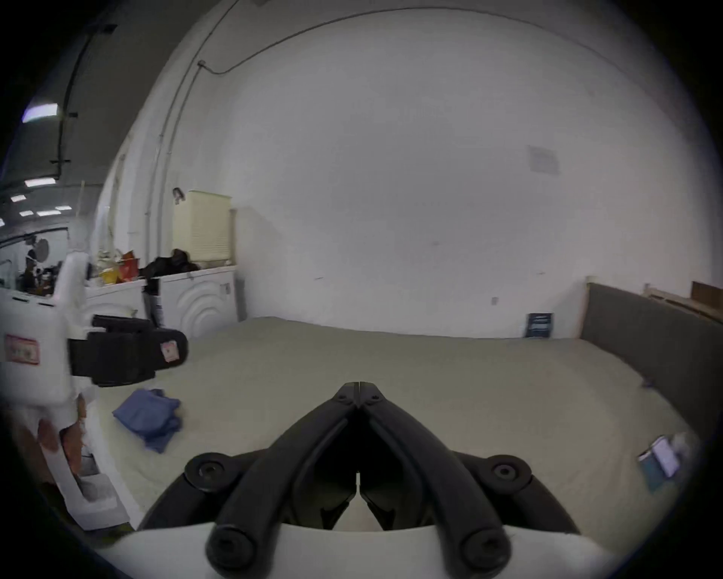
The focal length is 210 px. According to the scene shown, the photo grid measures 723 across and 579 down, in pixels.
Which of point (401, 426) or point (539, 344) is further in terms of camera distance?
point (539, 344)

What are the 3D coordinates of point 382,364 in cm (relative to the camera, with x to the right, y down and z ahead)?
(7.5, 27.7, 76.1)

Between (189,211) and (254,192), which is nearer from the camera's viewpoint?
(189,211)

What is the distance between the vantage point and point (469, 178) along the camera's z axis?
92.5 centimetres

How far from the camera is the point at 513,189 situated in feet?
2.86

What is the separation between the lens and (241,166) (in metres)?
1.22

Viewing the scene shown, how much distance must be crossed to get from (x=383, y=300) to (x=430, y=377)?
541 mm

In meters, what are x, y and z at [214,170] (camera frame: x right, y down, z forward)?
(-1.176, -0.952, 1.276)

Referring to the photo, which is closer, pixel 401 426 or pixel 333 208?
pixel 401 426

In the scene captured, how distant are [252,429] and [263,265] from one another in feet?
3.55

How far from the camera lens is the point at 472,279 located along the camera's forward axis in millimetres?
1009

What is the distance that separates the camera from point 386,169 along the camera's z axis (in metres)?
1.02

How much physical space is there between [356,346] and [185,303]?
979 millimetres

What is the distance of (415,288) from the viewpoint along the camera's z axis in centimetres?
108.6

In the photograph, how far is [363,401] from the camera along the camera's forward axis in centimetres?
8.7

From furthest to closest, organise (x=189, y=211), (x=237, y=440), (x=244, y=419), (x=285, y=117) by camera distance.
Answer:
(x=285, y=117)
(x=189, y=211)
(x=244, y=419)
(x=237, y=440)

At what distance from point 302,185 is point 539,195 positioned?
4.487 feet

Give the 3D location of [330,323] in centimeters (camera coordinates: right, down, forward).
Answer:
(-18.4, 19.3, 122.7)

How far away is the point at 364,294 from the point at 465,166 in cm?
88.2

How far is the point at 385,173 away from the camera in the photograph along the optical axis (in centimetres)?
102.2

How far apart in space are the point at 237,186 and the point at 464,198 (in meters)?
1.46

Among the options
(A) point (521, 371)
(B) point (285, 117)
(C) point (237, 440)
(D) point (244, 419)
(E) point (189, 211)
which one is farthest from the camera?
(B) point (285, 117)

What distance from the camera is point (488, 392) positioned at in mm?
545
